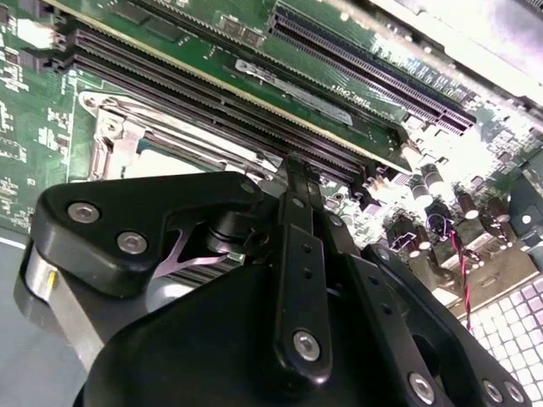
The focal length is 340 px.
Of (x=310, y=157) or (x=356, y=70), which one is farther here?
(x=310, y=157)

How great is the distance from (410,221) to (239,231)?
0.367 ft

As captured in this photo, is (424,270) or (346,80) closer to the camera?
(346,80)

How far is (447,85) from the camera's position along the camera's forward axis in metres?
0.134

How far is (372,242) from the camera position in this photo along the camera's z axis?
19.9 cm

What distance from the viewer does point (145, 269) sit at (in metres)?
0.069

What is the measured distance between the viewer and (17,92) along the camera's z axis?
0.489 ft

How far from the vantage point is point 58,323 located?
77mm

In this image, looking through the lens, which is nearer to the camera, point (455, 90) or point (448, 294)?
point (455, 90)

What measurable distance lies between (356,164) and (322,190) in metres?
0.026

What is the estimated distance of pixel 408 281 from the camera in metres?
0.108

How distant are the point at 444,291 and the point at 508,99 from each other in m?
0.099

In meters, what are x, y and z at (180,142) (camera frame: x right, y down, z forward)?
(-0.042, -0.028, 0.157)

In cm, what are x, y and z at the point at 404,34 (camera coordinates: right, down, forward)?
(4.8, -6.1, 12.2)

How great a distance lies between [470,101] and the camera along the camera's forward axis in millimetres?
138

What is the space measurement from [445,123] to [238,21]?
0.089 meters

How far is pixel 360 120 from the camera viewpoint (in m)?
0.136

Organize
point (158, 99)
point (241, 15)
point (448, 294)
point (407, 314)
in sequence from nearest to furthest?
point (407, 314)
point (241, 15)
point (158, 99)
point (448, 294)

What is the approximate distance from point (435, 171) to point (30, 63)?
0.569ft

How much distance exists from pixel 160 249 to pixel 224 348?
25mm

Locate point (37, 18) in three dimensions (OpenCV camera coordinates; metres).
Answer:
(-0.079, -0.063, 0.113)

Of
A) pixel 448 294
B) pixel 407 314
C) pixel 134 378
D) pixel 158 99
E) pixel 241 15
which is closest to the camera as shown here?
pixel 134 378

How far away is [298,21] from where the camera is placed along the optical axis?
4.52 inches
